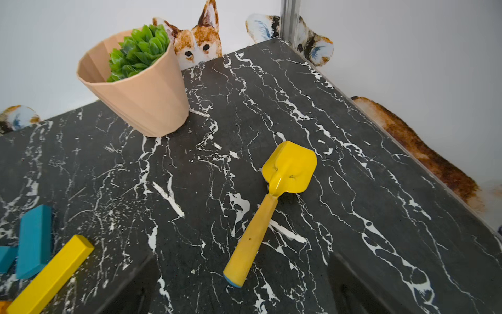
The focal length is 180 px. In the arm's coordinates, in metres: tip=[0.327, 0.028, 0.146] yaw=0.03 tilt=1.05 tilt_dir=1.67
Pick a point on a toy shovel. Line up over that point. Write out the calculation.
Toy shovel: at (259, 225)
Spot straight below the gripper: (258, 272)
Error right in the image ≈ 0.004 m
Error up in the image ≈ 0.043 m
Image right, in the arm's axes = (cos(yaw), sin(yaw)) = (cos(0.03), sin(0.03)) = (1.000, 0.030)
Image up, in the arm's axes = (-sin(yaw), cos(yaw)) = (-0.030, 1.000)
Move = error right × image right + error up × image up = 0.004 × (1.000, 0.030) + 0.043 × (-0.030, 1.000) = (0.003, 0.043) m
Target = tip + move = (0.327, 0.028) + (0.003, 0.043) = (0.330, 0.071) m
Distance to move = √(0.003² + 0.043²) = 0.043 m
Lined up to begin with (within 0.02 m)? 0.043 ≥ 0.02, so no
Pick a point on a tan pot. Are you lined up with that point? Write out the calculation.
Tan pot: at (141, 102)
Spot straight below the gripper: (258, 272)
Error right in the image ≈ -0.154 m
Error up in the image ≈ 0.189 m
Image right, in the arm's axes = (cos(yaw), sin(yaw)) = (cos(0.03), sin(0.03)) = (1.000, 0.030)
Image up, in the arm's axes = (-sin(yaw), cos(yaw)) = (-0.030, 1.000)
Move = error right × image right + error up × image up = -0.154 × (1.000, 0.030) + 0.189 × (-0.030, 1.000) = (-0.160, 0.184) m
Target = tip + move = (0.327, 0.028) + (-0.160, 0.184) = (0.167, 0.212) m
Distance to move = √((-0.160)² + 0.184²) = 0.244 m
Lined up (within 0.02 m)? 0.244 ≥ 0.02, so no
